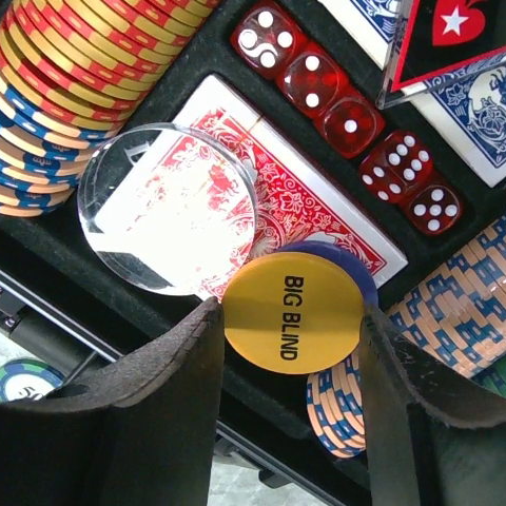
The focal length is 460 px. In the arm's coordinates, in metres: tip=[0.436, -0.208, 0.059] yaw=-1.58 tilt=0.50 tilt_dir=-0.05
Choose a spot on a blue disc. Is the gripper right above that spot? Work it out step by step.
Blue disc: pixel (324, 250)
Going straight down, the gripper lands at: (296, 309)
Offset right in the image ≈ 0.010 m
Offset up in the image ≈ 0.016 m
Image right, in the arm's axes = (cos(yaw), sin(yaw)) = (cos(-1.58), sin(-1.58)) = (-0.009, -1.000)
Image up, in the arm's axes = (-sin(yaw), cos(yaw)) = (1.000, -0.009)
Move = offset right × image right + offset up × image up = 0.010 × (-0.009, -1.000) + 0.016 × (1.000, -0.009) = (0.016, -0.010) m
Target = tip + move = (0.436, -0.208) + (0.016, -0.010) = (0.452, -0.218) m
Distance to move = √(0.016² + (-0.010)²) = 0.019 m
Lined up (within 0.02 m)? 0.019 < 0.02, so yes
